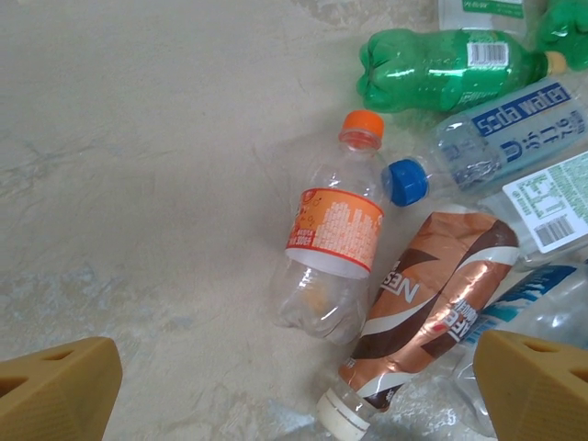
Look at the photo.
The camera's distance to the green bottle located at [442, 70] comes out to 0.262m.
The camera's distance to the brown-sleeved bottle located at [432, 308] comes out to 0.208m.
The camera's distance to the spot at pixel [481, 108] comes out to 0.253m.
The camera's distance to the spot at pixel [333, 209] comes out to 0.219m.
